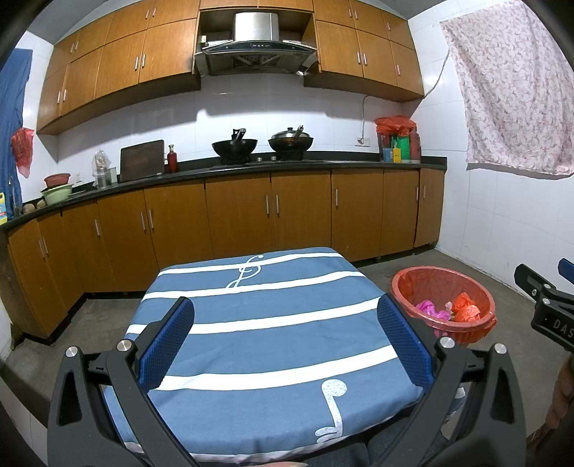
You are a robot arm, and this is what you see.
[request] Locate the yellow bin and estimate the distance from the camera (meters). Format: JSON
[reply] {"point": null, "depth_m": null}
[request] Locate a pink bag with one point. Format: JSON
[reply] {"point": [432, 309]}
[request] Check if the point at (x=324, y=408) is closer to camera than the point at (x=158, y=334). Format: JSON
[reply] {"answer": false}
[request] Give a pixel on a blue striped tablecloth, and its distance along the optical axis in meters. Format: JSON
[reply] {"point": [258, 323], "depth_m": 0.380}
